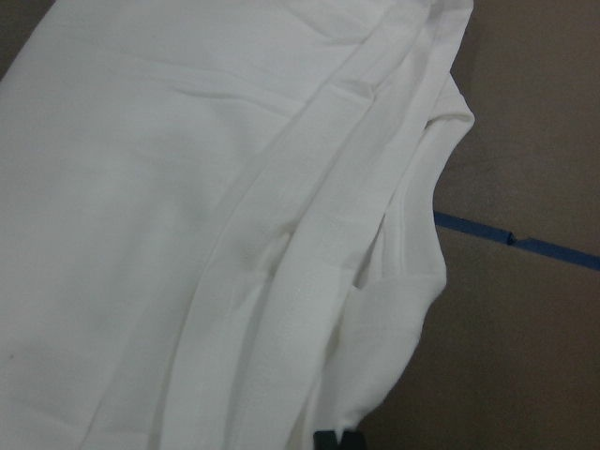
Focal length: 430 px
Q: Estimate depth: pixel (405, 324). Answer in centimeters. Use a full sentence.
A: The distance from the camera to pixel (405, 324) is 18.8 cm.
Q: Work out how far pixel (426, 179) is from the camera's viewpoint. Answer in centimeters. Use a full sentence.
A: The range from the camera to pixel (426, 179) is 24.8 cm.
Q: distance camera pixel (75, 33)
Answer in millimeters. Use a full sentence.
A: The range from the camera to pixel (75, 33) is 342 mm.
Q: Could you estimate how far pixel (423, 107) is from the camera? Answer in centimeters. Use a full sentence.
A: The camera is separated from pixel (423, 107) by 27.5 cm.
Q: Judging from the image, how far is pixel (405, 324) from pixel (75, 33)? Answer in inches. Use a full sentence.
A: distance from pixel (405, 324) to pixel (75, 33) is roughly 13.2 in
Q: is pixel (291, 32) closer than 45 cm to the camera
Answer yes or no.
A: Yes
